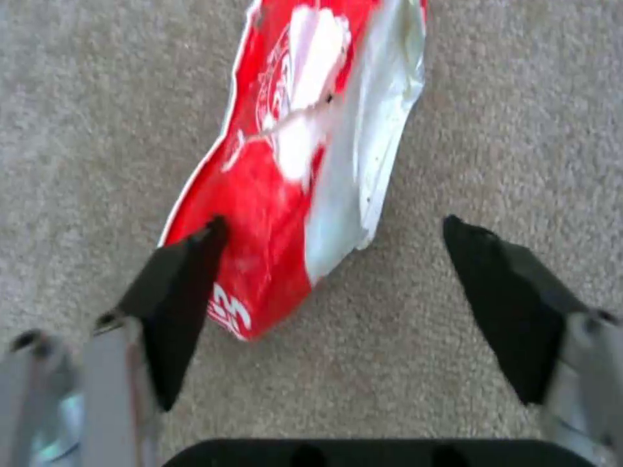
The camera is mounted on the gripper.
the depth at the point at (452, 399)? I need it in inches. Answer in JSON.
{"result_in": 5.9}
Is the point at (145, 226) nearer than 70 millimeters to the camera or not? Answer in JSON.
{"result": false}
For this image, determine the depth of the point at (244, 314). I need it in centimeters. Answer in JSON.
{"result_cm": 11.6}
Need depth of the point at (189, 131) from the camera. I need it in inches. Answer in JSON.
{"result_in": 6.4}
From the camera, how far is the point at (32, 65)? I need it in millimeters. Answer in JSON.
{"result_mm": 166}
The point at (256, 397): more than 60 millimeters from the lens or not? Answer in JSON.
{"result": true}
